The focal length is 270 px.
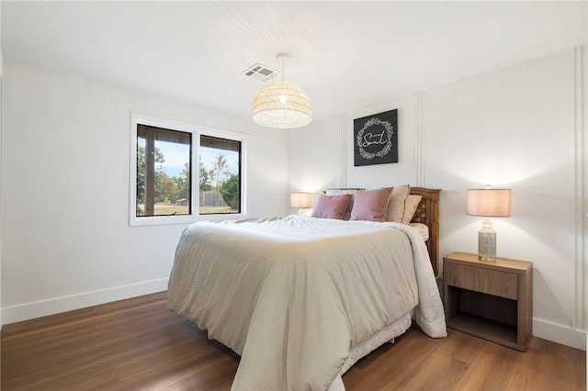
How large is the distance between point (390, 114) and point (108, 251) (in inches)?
141

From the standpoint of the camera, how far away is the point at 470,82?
8.83ft

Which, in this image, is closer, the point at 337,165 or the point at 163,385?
the point at 163,385

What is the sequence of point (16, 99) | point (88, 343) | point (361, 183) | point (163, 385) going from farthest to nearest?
1. point (361, 183)
2. point (16, 99)
3. point (88, 343)
4. point (163, 385)

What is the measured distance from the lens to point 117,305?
285 centimetres

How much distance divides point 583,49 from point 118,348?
422cm

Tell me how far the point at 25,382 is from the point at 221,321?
1.21m

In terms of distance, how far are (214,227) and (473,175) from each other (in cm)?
249

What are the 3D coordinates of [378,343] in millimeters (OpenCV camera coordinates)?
(591, 1032, 1888)

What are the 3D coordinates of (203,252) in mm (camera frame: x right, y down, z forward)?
(-682, 433, 2045)

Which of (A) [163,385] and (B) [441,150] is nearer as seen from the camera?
(A) [163,385]

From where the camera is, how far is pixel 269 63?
8.02ft

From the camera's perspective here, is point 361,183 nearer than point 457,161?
No

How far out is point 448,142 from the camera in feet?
9.33

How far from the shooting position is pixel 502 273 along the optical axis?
213cm

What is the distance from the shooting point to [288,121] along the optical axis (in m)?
2.50

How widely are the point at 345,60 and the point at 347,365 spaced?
2.36m

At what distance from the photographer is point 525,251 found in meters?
2.33

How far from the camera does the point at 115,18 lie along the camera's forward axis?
6.17 feet

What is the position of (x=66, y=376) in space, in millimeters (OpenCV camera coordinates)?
(-1423, 1135, 1698)

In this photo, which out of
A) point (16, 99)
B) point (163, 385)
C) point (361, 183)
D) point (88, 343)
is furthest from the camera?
point (361, 183)

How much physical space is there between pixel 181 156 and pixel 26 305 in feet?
7.05

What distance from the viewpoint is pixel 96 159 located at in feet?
9.51
